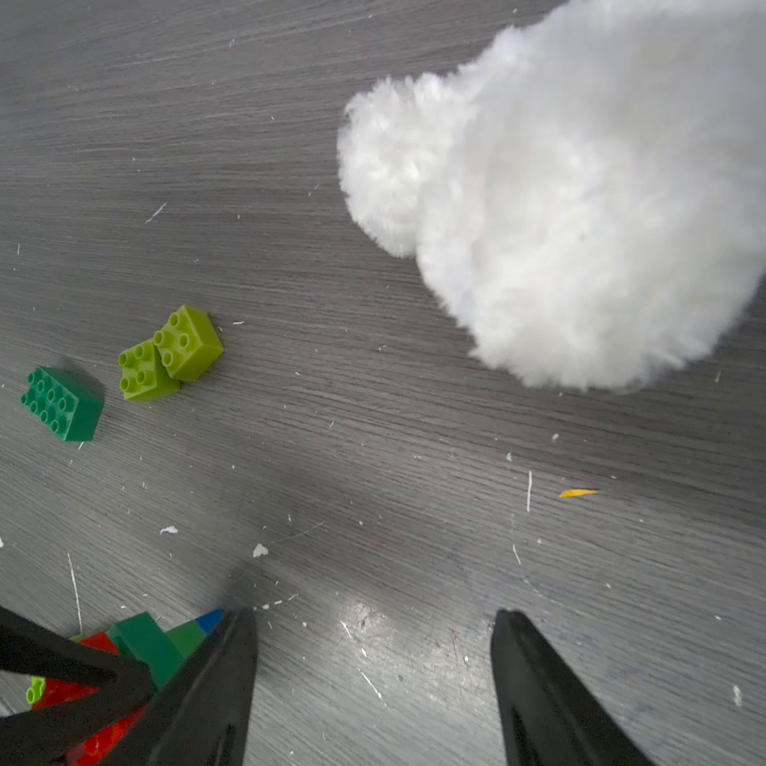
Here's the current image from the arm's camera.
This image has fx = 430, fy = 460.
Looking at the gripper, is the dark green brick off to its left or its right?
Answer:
Left.
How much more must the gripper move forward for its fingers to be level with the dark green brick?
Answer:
Approx. 21.2 cm.
